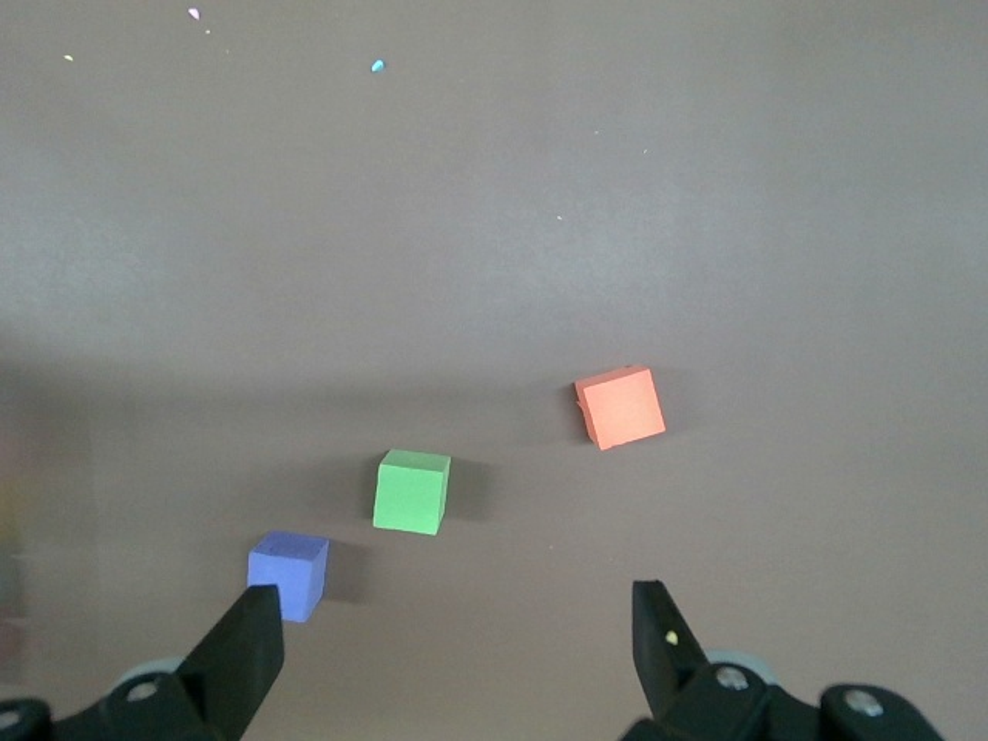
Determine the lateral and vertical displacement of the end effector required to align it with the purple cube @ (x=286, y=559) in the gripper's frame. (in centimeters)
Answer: You'd move 18.0 centimetres to the left and 15.6 centimetres down.
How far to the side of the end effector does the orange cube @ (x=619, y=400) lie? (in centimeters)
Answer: Approximately 12.2 centimetres to the right.
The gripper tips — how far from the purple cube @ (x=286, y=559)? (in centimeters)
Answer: That's about 44.0 centimetres.
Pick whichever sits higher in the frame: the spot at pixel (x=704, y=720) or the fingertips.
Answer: In the frame, the fingertips appear higher than the spot at pixel (x=704, y=720).
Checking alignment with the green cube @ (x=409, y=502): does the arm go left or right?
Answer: My answer: left.
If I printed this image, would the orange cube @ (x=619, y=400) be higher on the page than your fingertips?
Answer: Yes.
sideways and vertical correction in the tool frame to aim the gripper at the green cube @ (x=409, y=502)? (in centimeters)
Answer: The alignment correction needed for the green cube @ (x=409, y=502) in the gripper's own frame is 6.5 centimetres to the left and 10.1 centimetres down.
